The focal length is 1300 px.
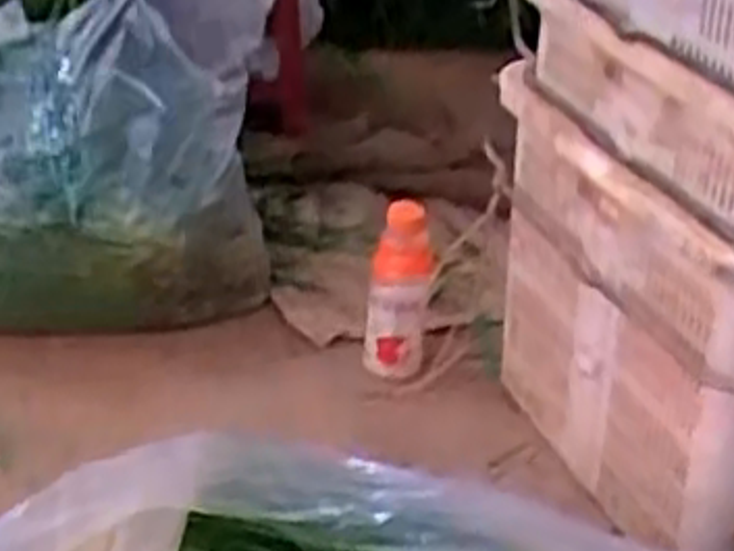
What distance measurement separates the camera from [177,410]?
1359 mm

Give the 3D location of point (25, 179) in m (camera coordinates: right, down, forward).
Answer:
(-0.335, -0.094, 1.291)

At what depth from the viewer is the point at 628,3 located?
101.1cm

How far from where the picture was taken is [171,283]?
138.7 centimetres

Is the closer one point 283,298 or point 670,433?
point 670,433

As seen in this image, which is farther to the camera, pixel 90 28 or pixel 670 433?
pixel 90 28

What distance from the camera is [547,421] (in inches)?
53.96

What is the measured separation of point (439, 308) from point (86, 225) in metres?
0.390

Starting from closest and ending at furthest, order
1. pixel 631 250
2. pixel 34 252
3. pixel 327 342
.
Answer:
1. pixel 631 250
2. pixel 34 252
3. pixel 327 342

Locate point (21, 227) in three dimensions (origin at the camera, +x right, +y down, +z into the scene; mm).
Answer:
(-336, -47, 1278)

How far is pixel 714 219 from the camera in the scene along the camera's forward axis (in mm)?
947

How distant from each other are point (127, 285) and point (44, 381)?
0.415 ft

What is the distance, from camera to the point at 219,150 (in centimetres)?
140.4

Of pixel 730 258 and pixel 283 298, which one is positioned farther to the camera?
pixel 283 298

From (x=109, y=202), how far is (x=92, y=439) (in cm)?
23.5

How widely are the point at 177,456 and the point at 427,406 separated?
521 millimetres

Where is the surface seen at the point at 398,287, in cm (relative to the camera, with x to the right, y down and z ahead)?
(3.2, 1.3, 133.6)

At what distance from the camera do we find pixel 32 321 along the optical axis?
4.413 feet

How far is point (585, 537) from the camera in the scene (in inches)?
35.55

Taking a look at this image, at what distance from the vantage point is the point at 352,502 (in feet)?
2.892

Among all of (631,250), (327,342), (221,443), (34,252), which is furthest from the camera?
(327,342)

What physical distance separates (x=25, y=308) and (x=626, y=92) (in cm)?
64.7

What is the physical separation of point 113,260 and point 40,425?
17.6 cm
